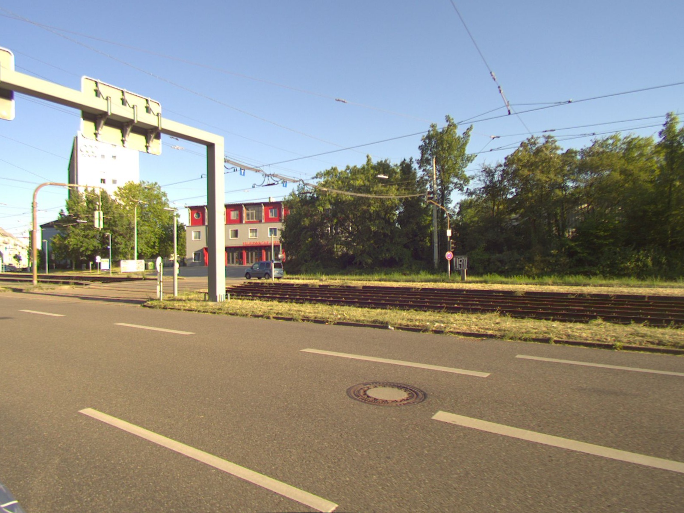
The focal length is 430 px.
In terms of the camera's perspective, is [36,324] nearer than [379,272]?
Yes

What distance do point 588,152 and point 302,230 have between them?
30599 millimetres

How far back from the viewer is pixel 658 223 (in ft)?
110

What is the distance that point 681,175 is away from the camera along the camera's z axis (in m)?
33.1

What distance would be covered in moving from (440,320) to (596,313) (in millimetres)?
4879

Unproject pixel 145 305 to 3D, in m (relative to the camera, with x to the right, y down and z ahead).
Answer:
(-7.32, 1.76, 15.42)

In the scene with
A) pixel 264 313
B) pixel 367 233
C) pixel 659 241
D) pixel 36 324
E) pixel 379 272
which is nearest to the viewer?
pixel 36 324

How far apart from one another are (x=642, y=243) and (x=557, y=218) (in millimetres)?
8902

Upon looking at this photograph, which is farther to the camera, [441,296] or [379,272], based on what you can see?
[379,272]

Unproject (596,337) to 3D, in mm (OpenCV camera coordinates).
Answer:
(4593, 1426, 8078)

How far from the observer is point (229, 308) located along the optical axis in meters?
13.5

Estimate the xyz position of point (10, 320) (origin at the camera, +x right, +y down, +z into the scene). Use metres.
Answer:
(-8.58, 1.62, 10.48)

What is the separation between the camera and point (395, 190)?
42835mm

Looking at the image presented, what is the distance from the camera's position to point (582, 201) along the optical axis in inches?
1751

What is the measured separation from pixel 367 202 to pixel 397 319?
34.9 m

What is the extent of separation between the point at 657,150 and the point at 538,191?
12547 mm

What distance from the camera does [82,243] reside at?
7517 cm

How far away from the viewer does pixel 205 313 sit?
12908 mm

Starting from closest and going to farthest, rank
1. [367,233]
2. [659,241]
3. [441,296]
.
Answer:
[441,296] → [659,241] → [367,233]

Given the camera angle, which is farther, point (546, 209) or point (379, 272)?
point (379, 272)

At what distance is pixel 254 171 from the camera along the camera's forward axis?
70.0 feet

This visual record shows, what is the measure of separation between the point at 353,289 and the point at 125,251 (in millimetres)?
63541

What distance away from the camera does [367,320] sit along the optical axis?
10.6m
